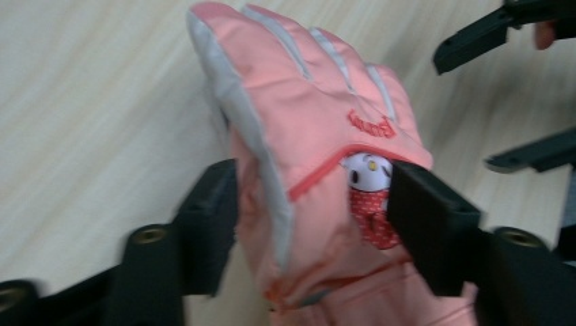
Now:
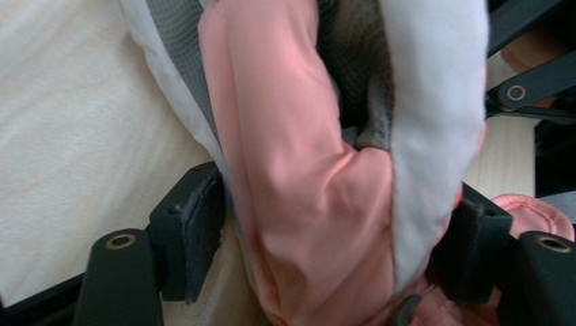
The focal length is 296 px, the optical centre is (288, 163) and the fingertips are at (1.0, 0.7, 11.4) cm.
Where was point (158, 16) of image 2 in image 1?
[214, 125]
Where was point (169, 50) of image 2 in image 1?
[220, 146]
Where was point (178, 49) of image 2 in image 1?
[224, 146]
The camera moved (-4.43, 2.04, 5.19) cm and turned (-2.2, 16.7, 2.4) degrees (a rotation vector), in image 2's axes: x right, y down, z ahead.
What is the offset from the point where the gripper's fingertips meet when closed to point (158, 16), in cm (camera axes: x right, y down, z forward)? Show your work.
Same point in image 1: (214, 125)
Lens distortion: small
Without the rotation = (214, 125) rotated by (2.2, -16.7, -2.4) degrees = (109, 113)
Disparity in y = 113 - 16 = 97 px
Pixels from centre = 113 - 163 = -50 px
Depth = (focal length · move down - pixels from centre · move ahead) / disparity = (296 · 2.04 - (-50) · 5.19) / 97 = (603.84 - (-259.5)) / 97 = 863.34 / 97 = 8.9 cm
Right of the camera = (x - centre x) · depth / focal length = (158 - 288) · 8.9 / 296 = -3.9 cm
Down from the camera = (y - centre y) · depth / focal length = (16 - 163) · 8.9 / 296 = -4.4 cm
Offset = (right, down, depth) - fingertips = (-3.9, -4.4, 8.9) - (1.0, 0.7, 11.4) = (-4.9, -5.1, -2.5) cm
Between the fingers? no
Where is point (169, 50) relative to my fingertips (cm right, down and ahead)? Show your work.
Same point in image 1: (220, 146)
Lens distortion: small
Without the rotation = (220, 146) rotated by (2.2, -16.7, -2.4) degrees = (118, 137)
Disparity in y = 137 - 50 = 87 px
Pixels from centre = 137 - 163 = -26 px
Depth = (focal length · move down - pixels from centre · move ahead) / disparity = (296 · 2.04 - (-26) · 5.19) / 87 = (603.84 - (-134.94)) / 87 = 738.78 / 87 = 8.5 cm
Right of the camera = (x - centre x) · depth / focal length = (169 - 288) · 8.5 / 296 = -3.4 cm
Down from the camera = (y - centre y) · depth / focal length = (50 - 163) · 8.5 / 296 = -3.2 cm
Offset = (right, down, depth) - fingertips = (-3.4, -3.2, 8.5) - (1.0, 0.7, 11.4) = (-4.4, -3.9, -2.9) cm
Between the fingers? no
